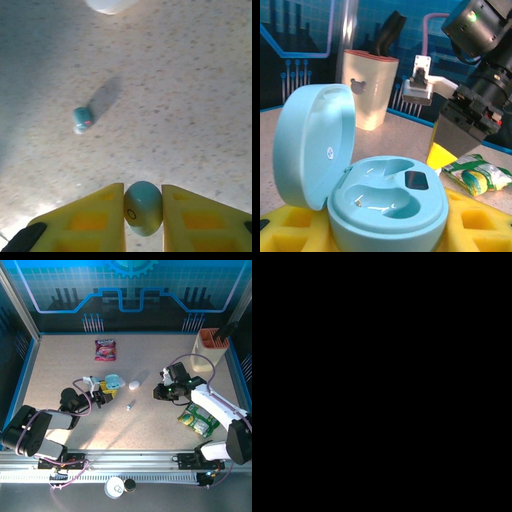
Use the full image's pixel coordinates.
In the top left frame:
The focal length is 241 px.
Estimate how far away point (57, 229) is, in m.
0.060
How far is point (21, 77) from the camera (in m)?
0.288
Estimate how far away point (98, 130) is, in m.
0.238
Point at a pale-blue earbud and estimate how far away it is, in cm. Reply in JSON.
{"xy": [143, 209], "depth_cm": 8.3}
